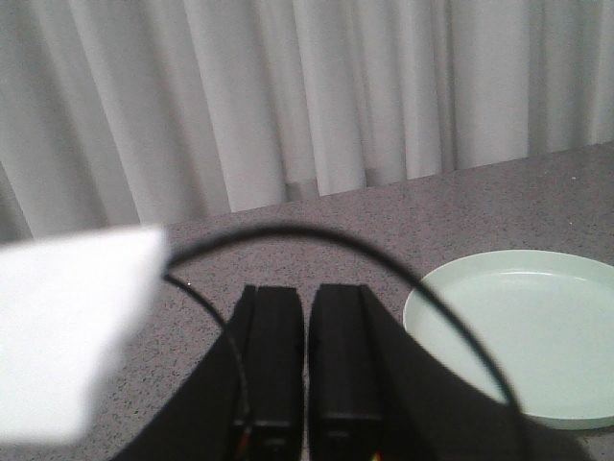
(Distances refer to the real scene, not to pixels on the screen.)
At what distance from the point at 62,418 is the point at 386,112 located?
0.619m

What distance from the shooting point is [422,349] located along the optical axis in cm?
8.6

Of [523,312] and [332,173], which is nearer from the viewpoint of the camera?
[523,312]

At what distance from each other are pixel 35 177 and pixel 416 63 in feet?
1.774

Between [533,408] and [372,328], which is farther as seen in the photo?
[533,408]

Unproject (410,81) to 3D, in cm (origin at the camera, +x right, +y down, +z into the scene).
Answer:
(13.6, -17.0, 62.6)

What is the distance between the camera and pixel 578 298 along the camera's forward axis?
379 mm

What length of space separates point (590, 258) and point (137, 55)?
22.30 inches

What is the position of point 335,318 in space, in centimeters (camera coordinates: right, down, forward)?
(0.6, 2.4, 10.4)

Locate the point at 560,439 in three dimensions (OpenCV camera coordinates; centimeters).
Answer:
(3.3, 3.0, 6.2)

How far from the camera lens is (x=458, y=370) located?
32.6cm

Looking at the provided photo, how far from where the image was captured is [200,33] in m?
0.572

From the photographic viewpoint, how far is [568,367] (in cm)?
31.9

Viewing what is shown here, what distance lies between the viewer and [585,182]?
570 mm

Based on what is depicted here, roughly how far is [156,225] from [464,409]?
0.666 metres

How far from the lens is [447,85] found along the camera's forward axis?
0.668 metres

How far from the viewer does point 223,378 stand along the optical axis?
0.078 metres

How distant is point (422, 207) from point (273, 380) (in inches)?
20.98

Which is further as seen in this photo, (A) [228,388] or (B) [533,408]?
(B) [533,408]

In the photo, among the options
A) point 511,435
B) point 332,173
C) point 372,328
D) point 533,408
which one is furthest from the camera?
point 332,173

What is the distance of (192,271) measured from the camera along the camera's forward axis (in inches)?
21.51

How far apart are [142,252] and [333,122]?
544 mm

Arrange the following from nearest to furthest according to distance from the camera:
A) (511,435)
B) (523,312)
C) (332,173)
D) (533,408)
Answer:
1. (511,435)
2. (533,408)
3. (523,312)
4. (332,173)
